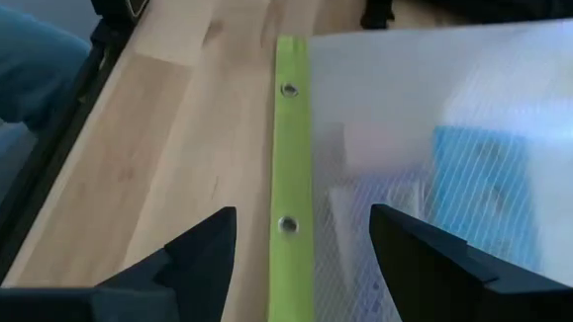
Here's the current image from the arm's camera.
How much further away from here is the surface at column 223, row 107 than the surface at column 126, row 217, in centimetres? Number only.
4.8
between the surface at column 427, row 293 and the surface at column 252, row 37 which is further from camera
surface at column 252, row 37
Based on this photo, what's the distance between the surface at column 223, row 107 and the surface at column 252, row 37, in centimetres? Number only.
7.7
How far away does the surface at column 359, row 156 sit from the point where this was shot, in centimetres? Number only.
23.3
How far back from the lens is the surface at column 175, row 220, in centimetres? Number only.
18.7
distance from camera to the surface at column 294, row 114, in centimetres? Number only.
24.0
